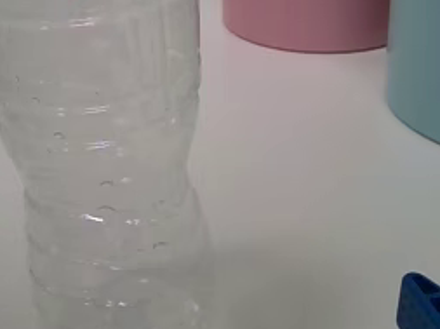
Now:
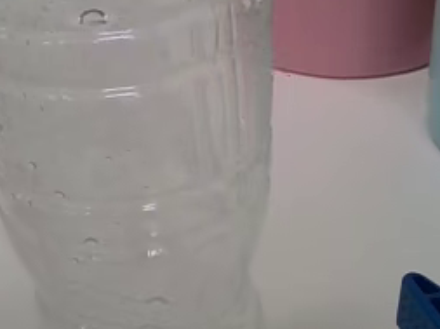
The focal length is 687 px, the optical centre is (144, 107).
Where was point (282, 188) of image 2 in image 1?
[251, 143]
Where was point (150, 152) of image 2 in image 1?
[99, 68]
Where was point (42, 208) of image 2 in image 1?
[25, 111]
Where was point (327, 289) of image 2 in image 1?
[278, 221]
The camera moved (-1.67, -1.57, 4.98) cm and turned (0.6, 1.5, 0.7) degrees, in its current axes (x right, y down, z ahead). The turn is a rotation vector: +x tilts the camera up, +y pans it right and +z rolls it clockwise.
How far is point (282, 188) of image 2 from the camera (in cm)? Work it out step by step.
Same point in image 1: (251, 143)
Lens distortion: small
Corrected for the turn = (251, 143) rotated by (-0.6, -1.5, -0.7) degrees = (233, 149)
Shift in x = 233 - 282 = -49 px
Pixels from centre = 233 - 144 = 89 px
Depth = (focal length * move right - pixels from centre * move ahead) / shift = (687 * (-1.67) - 89 * 4.98) / (-49) = (-1147.29 - 443.22) / (-49) = -1590.51 / (-49) = 32.5 cm
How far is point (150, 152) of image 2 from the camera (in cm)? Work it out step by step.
Same point in image 1: (99, 68)
Lens distortion: small
Corrected for the turn = (99, 68) rotated by (-0.6, -1.5, -0.7) degrees = (81, 76)
Shift in y = 76 - 152 = -76 px
Pixels from centre = 76 - 107 = -31 px
Depth = (focal length * move down - pixels from centre * move ahead) / shift = (687 * (-1.57) - (-31) * 4.98) / (-76) = (-1078.59 - (-154.38)) / (-76) = -924.21 / (-76) = 12.2 cm
